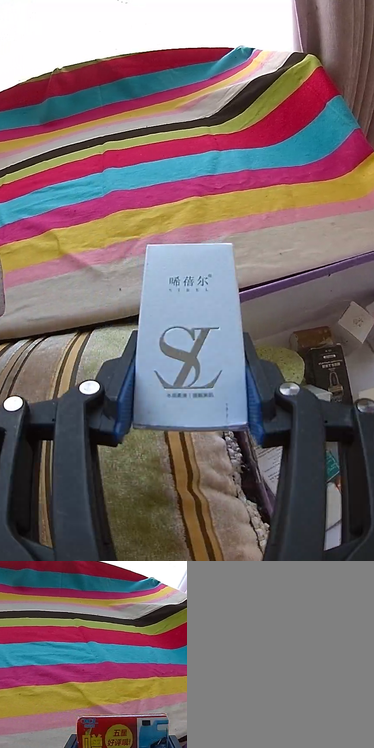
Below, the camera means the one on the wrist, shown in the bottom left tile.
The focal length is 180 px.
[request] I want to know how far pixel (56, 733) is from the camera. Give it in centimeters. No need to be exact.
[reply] 18 centimeters
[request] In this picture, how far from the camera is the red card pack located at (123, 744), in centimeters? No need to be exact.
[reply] 9 centimeters
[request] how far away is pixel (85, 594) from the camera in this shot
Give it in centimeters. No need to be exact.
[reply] 59 centimeters
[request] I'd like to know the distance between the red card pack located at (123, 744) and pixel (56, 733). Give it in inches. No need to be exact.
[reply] 4 inches
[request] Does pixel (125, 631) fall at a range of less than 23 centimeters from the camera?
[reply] no
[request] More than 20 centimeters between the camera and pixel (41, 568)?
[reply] yes
